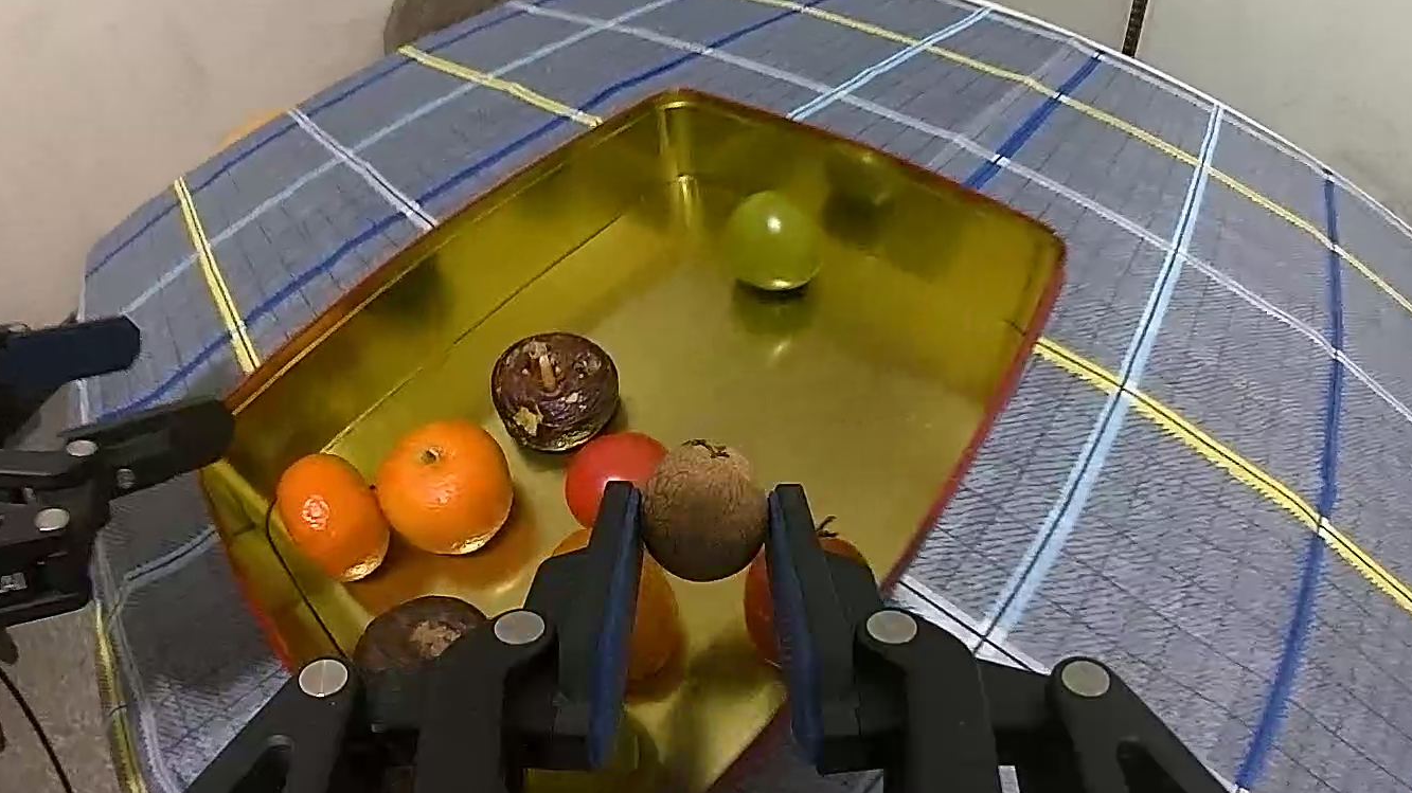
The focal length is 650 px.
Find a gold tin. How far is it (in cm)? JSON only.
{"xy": [452, 295], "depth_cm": 22.5}
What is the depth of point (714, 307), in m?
0.242
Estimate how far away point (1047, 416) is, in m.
0.198
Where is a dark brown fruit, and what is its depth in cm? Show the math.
Pixel: (553, 391)
Edges: (491, 400), (619, 387)
Size in pixels = sqrt((619 - 491)^2 + (400 - 387)^2) = 129 px
True size: about 4.0 cm
Depth = focal length * true size / size in pixels = 650 * 4.0 / 129 = 20.2 cm
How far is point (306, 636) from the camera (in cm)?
13.5
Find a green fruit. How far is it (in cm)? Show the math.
Pixel: (772, 242)
Edges: (772, 191), (772, 295)
Size in pixels = 295 - 191 = 104 px
True size: about 3.7 cm
Depth = focal length * true size / size in pixels = 650 * 3.7 / 104 = 23.1 cm
